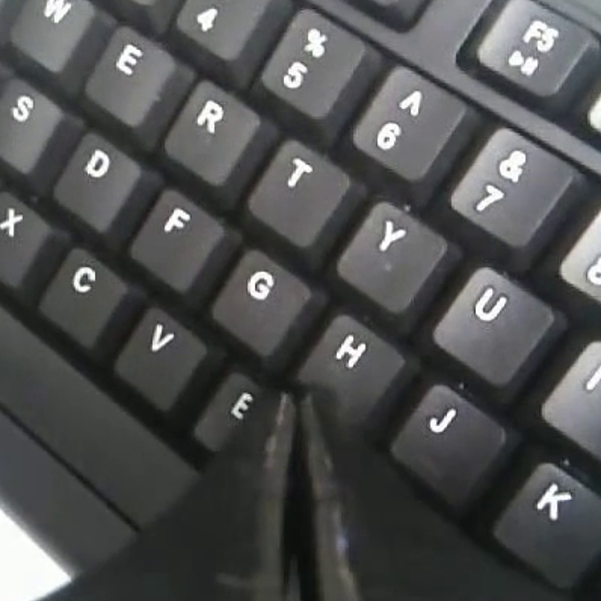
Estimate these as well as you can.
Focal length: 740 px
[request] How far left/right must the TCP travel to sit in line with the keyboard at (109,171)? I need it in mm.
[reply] Left 34mm
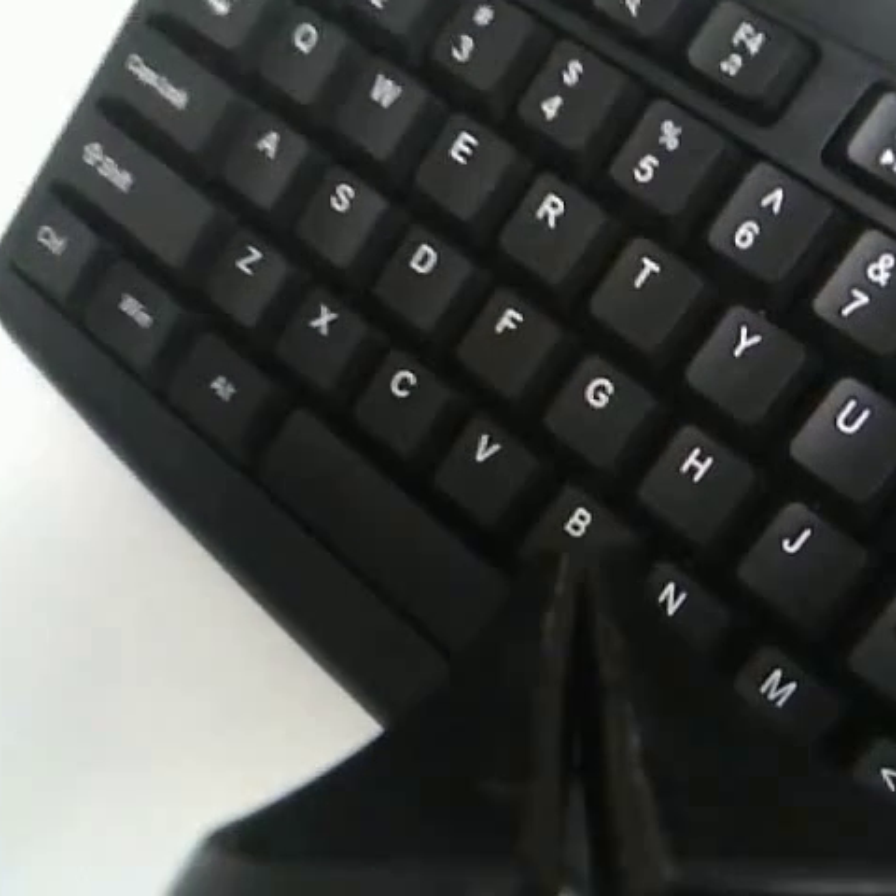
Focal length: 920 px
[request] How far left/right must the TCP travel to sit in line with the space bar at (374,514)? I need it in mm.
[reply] Left 35mm
